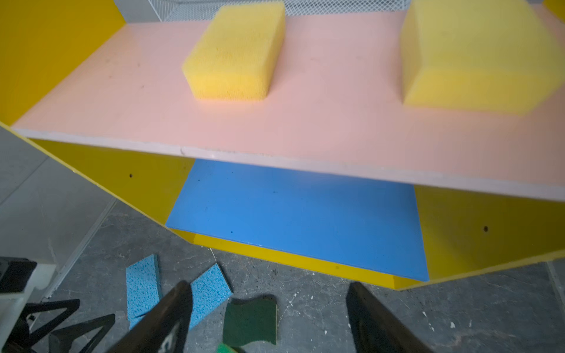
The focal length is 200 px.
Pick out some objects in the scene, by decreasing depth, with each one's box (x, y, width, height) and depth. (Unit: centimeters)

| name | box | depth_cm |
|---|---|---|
| blue sponge | [126, 254, 36, 74] | 47.5 |
| blue sponge | [189, 264, 43, 65] | 45.8 |
| dark green scouring pad | [223, 297, 54, 51] | 41.2 |
| yellow sponge | [182, 2, 103, 98] | 15.7 |

